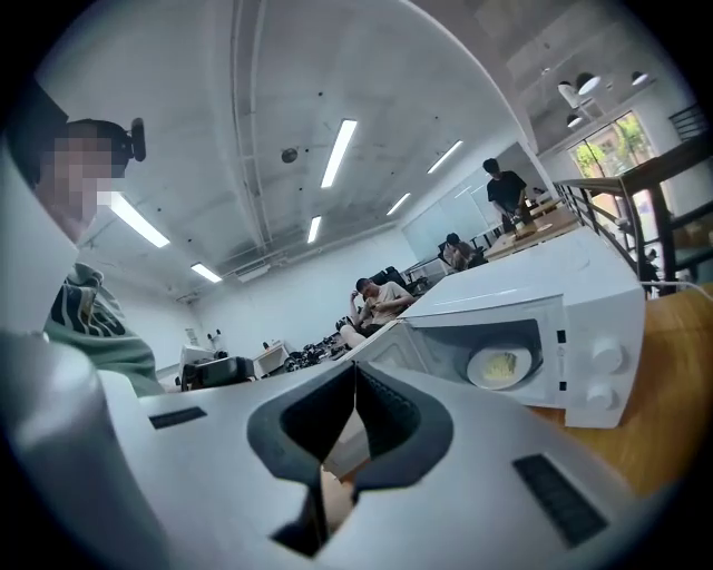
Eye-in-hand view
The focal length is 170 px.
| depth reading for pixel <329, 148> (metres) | 2.6 |
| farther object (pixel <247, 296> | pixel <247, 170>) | pixel <247, 296> |
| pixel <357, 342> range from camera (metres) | 1.5 |
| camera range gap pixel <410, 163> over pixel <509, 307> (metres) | 4.2 |
